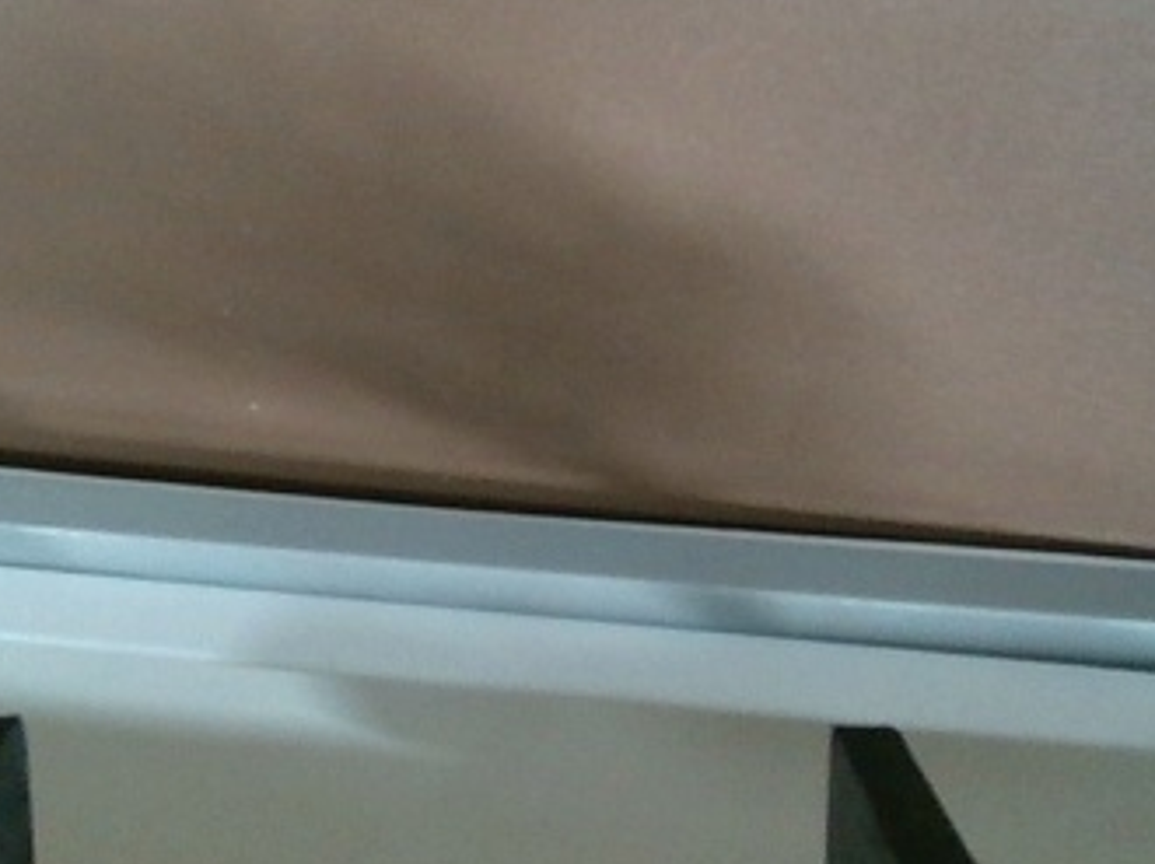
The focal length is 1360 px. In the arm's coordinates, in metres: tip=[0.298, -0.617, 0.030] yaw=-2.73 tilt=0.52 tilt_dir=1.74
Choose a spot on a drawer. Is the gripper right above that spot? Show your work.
Drawer: pixel (439, 568)
Going straight down, the gripper lands at: (450, 701)
Gap right in the image ≈ -0.004 m
Gap up in the image ≈ 0.011 m
Image right, in the arm's axes = (cos(yaw), sin(yaw)) = (cos(-2.73), sin(-2.73)) = (-0.916, -0.400)
Image up, in the arm's axes = (-sin(yaw), cos(yaw)) = (0.400, -0.916)
Move = gap right × image right + gap up × image up = -0.004 × (-0.916, -0.400) + 0.011 × (0.400, -0.916) = (0.008, -0.008) m
Target = tip + move = (0.298, -0.617) + (0.008, -0.008) = (0.306, -0.625) m
Distance to move = √(0.008² + (-0.008)²) = 0.011 m
Lined up (within 0.02 m)? 0.011 < 0.02, so yes
